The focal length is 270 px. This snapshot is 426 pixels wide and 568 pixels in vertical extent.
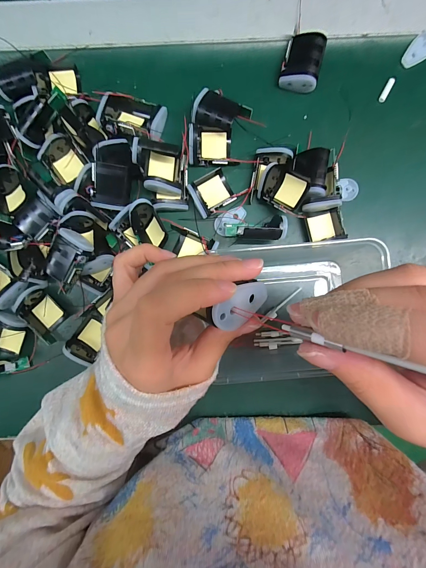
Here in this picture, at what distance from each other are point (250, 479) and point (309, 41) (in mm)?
382

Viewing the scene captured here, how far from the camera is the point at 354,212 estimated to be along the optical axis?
0.28 meters

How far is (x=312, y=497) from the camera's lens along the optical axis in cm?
20.0

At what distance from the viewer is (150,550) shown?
0.17 m

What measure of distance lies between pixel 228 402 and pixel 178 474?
0.09 meters

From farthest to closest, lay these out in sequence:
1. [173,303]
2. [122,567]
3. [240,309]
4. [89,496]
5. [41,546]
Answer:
[89,496], [41,546], [122,567], [240,309], [173,303]

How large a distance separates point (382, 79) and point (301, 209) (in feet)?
0.51

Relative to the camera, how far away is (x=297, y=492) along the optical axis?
20.5cm

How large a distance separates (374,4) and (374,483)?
1.442 ft

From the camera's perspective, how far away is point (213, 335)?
0.15 meters

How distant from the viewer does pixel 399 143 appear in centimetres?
27.9

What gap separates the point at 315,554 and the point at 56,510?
0.20 m

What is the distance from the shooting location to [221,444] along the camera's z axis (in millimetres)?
239

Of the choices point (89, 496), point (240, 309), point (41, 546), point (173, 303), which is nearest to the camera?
point (173, 303)

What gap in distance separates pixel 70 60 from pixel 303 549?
0.45 metres

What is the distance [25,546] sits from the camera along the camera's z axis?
0.633 feet

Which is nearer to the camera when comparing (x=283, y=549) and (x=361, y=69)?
(x=283, y=549)

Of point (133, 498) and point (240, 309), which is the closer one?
point (240, 309)

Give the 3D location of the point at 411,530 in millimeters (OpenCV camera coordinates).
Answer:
(127, 159, 176)

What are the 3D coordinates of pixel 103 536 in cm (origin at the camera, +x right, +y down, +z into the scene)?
(-7.8, 17.9, 19.4)

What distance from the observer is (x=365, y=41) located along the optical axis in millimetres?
275

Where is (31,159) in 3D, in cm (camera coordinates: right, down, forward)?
(-18.6, -12.8, 28.0)

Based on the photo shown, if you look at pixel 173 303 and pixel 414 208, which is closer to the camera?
pixel 173 303
